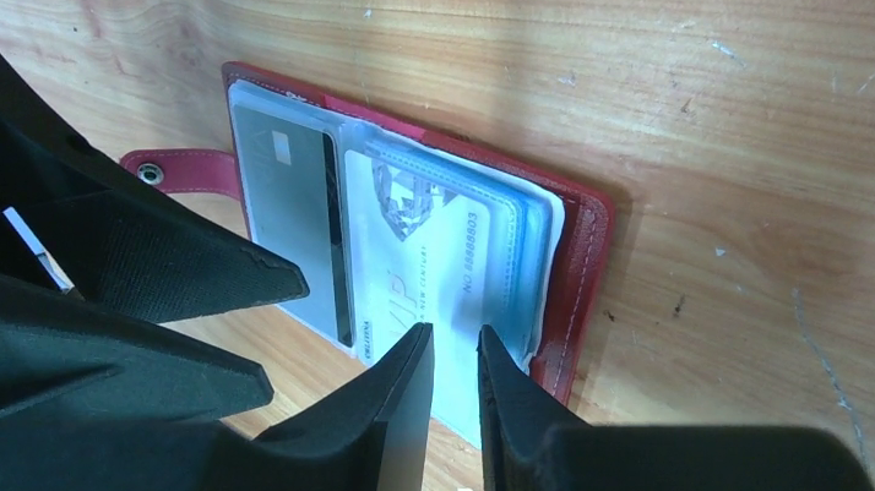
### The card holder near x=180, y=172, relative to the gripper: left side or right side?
Left

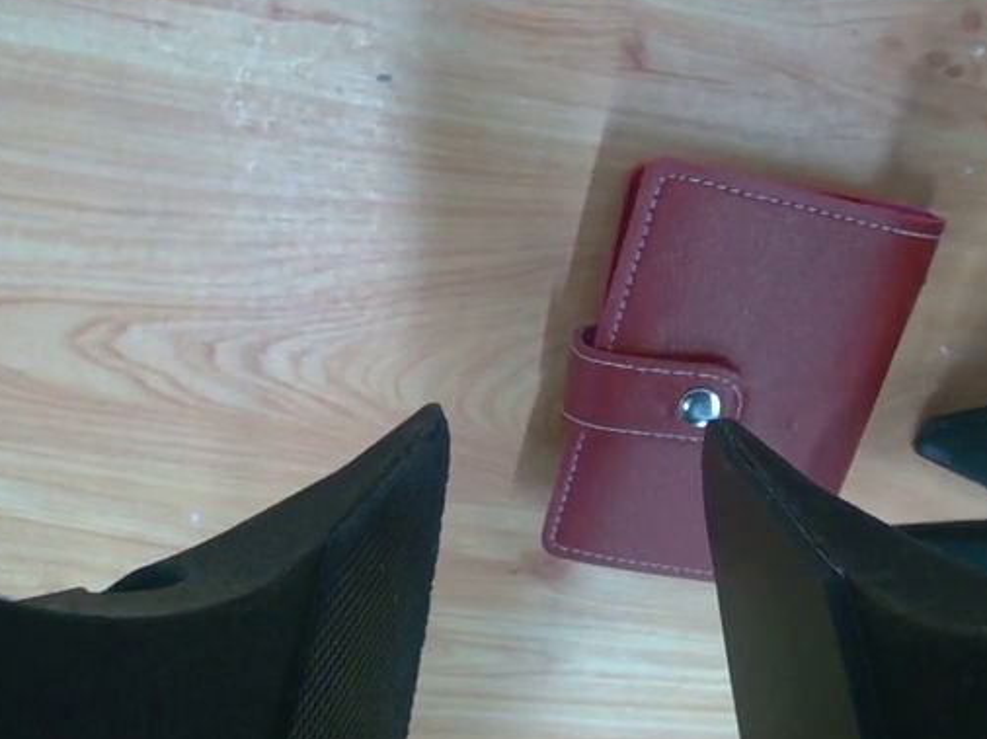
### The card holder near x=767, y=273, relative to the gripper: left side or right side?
Right

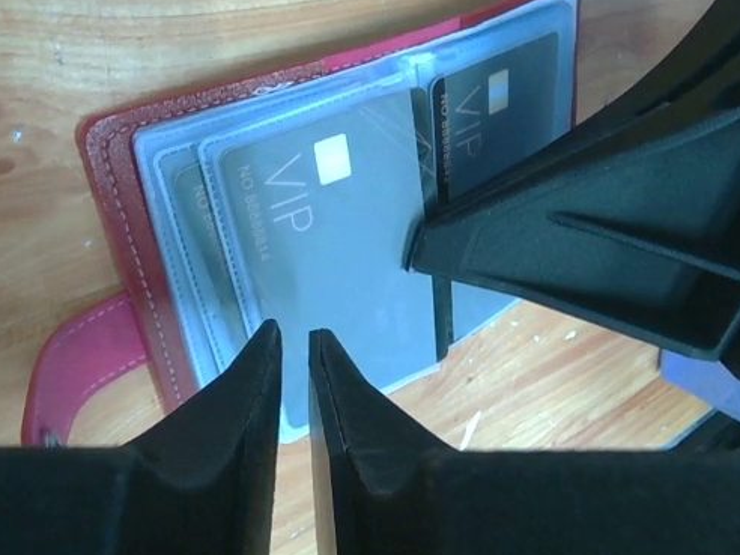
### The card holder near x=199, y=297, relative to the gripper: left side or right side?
Left

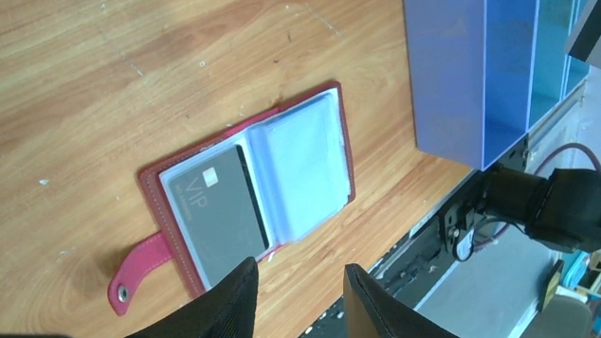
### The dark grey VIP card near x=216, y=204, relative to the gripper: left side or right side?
Left

